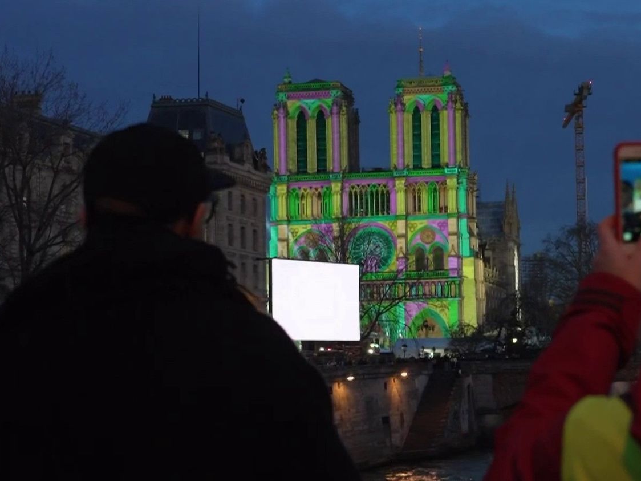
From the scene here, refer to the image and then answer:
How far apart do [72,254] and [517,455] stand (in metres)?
1.18

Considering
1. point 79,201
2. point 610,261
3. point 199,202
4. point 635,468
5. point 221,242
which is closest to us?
point 635,468

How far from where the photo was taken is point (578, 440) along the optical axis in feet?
7.31

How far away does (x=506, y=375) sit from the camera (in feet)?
213

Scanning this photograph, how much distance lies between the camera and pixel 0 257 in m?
40.3

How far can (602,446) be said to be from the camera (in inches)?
86.3

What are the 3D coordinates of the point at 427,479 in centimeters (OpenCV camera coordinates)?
(307, 686, 4334)

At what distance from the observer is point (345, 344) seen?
5918cm

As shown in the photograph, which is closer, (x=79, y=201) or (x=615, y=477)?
(x=615, y=477)

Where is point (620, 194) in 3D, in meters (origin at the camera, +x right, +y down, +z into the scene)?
(0.52, -0.08, 2.60)

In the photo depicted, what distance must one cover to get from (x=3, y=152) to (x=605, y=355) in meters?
34.8

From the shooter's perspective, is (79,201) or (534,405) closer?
(534,405)

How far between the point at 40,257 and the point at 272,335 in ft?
120

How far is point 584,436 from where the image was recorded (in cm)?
222

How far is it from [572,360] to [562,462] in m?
0.27

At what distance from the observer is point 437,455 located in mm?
52505

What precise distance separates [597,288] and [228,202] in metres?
70.9

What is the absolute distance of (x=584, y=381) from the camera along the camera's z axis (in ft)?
8.05

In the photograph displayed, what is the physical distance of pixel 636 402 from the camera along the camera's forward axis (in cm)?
221

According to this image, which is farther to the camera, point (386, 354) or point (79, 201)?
point (386, 354)

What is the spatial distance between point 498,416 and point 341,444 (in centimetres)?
6041

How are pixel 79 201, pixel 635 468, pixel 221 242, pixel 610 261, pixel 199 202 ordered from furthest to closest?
pixel 221 242, pixel 79 201, pixel 199 202, pixel 610 261, pixel 635 468

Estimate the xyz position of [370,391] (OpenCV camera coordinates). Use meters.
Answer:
(1.66, 5.02, 50.35)
